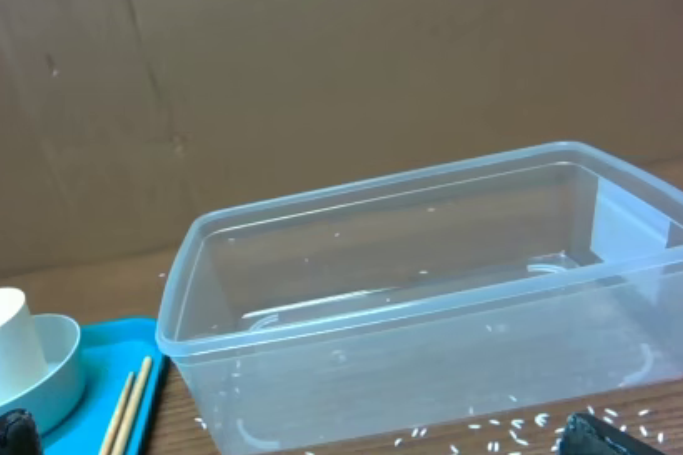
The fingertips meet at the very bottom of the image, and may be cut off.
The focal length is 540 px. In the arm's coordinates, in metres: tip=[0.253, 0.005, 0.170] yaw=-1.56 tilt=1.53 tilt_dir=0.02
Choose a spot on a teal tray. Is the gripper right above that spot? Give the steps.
Teal tray: at (119, 342)
Where the gripper would land: below the picture
Gap right in the picture ≈ -0.201 m
Gap up in the picture ≈ 0.318 m
Picture right, in the arm's axes = (cos(yaw), sin(yaw)) = (cos(-1.56), sin(-1.56)) = (0.011, -1.000)
Picture up, in the arm's axes = (-sin(yaw), cos(yaw)) = (1.000, 0.011)
Move = gap right · picture right + gap up · picture up = -0.201 · (0.011, -1.000) + 0.318 · (1.000, 0.011) = (0.316, 0.204) m
New position = tip + move = (0.253, 0.005) + (0.316, 0.204) = (0.569, 0.209) m
Length of the move = √(0.316² + 0.204²) = 0.376 m
Lined up (within 0.02 m)? 0.376 ≥ 0.02, so no
